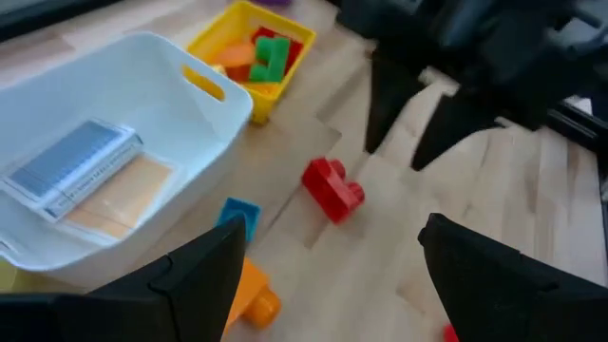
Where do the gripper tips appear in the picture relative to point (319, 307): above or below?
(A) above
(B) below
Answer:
A
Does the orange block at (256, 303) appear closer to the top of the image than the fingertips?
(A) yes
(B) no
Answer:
B
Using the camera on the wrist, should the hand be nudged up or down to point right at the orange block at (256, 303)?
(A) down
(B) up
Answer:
A
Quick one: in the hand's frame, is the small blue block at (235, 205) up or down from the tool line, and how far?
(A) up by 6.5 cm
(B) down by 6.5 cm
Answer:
B
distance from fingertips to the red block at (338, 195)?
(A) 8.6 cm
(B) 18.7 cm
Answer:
B
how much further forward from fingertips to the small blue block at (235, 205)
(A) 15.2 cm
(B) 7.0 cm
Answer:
A
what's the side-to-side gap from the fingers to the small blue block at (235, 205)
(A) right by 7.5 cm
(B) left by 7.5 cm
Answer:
B
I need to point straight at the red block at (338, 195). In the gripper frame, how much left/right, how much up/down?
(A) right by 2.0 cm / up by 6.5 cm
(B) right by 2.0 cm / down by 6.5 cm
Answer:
B
